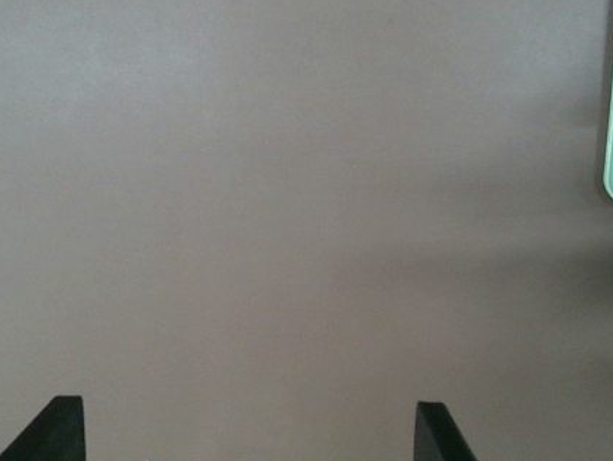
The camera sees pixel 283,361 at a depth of 0.676 m.
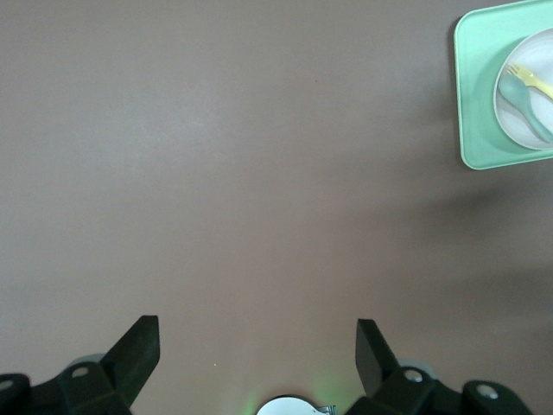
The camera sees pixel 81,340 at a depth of 0.698 m.
